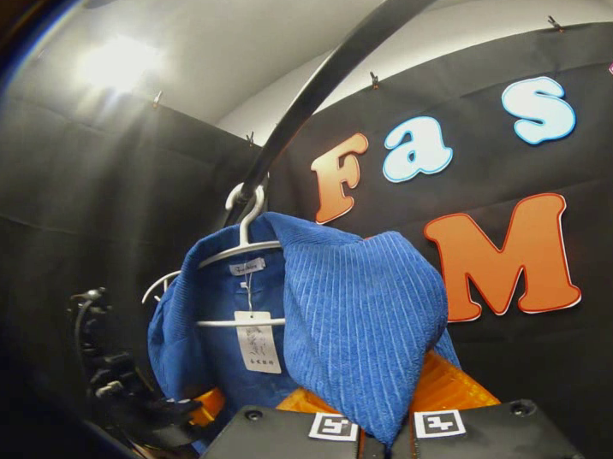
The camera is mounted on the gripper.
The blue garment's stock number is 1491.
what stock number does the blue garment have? 1491
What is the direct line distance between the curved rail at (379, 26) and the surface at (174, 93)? Approximately 2.813 m
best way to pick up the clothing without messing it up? Pinch the fabric gently, avoid pulling the tag
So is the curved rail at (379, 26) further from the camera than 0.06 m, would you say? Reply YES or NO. YES
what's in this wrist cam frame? A blue ribbed garment with a paper tag hangs on a white hanger from a dark rail, with the gripper's orange fingers at its lower edge and big cutout letters on a black backdrop behind.
